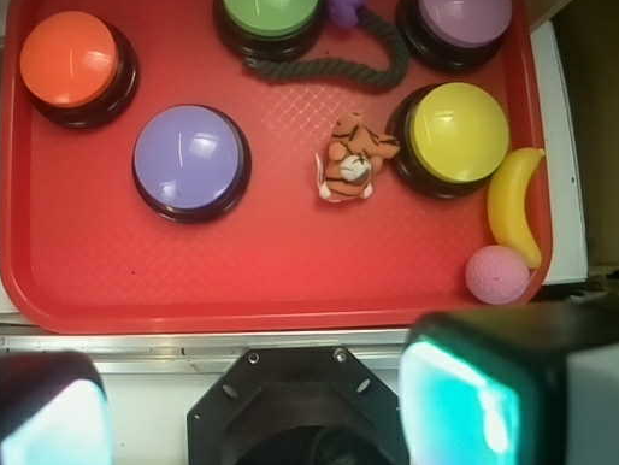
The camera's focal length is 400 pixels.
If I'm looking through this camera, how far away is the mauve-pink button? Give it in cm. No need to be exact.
The mauve-pink button sits about 29 cm away.

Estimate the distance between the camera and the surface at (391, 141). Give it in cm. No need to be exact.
Roughly 28 cm.

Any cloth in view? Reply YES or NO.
NO

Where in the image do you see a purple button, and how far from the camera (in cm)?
(190, 157), 25 cm

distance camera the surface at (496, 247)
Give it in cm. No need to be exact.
Approximately 29 cm.

